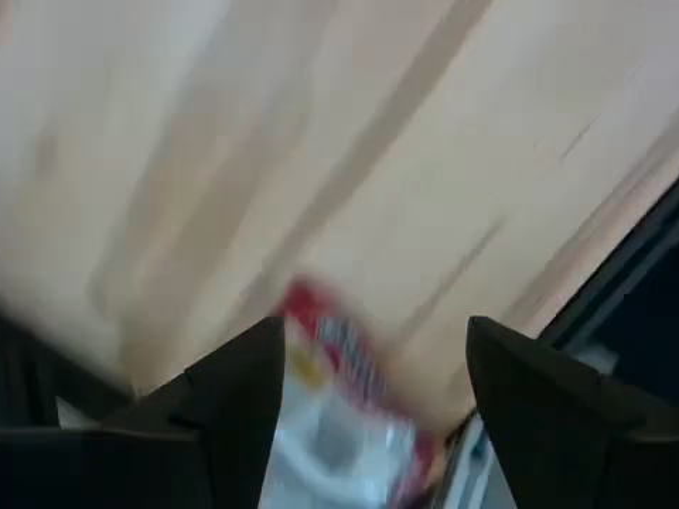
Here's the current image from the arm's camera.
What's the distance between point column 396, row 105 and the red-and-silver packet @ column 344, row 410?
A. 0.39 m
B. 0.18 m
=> B
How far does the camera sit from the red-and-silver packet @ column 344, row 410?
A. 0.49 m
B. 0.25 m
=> B
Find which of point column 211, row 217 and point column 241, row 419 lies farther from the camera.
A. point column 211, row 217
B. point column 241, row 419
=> A
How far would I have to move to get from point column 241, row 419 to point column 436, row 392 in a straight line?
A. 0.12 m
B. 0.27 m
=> B
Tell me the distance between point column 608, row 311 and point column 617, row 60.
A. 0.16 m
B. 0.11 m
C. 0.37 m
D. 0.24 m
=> A
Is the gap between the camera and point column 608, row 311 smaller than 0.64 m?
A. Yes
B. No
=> A
